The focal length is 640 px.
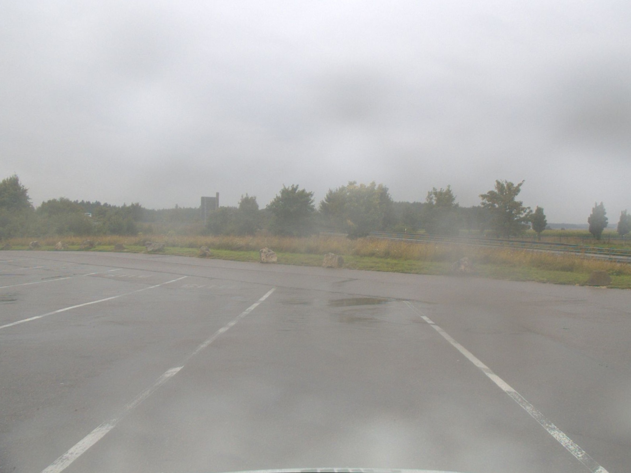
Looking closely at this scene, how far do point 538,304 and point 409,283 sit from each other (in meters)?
5.97

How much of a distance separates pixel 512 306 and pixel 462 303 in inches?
52.5

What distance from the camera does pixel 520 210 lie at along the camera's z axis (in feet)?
241

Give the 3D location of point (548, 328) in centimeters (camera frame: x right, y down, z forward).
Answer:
(396, 150, 1081)

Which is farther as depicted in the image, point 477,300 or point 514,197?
point 514,197

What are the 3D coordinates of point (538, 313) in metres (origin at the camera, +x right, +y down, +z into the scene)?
(4.55, 1.50, 12.97)

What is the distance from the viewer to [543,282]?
65.7ft

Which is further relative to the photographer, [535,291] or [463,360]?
[535,291]

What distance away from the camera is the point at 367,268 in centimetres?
2639

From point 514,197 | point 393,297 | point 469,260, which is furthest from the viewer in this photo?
point 514,197

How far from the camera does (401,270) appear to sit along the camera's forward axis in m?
24.6

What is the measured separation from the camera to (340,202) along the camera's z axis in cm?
6322

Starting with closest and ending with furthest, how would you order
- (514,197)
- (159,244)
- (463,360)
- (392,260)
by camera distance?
(463,360), (392,260), (159,244), (514,197)

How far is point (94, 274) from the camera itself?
23.1 m

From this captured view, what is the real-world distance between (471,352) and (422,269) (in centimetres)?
1661

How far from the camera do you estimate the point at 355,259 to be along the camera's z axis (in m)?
28.4

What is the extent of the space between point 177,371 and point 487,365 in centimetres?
363

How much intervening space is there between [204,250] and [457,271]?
16.2m

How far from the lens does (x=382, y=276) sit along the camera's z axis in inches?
884

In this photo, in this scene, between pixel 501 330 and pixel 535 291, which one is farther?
pixel 535 291

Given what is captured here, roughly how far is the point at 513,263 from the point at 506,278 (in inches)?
116

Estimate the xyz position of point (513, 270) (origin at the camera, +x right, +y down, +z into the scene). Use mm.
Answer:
(7064, 1149, 22688)

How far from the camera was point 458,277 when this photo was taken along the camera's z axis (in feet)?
72.1
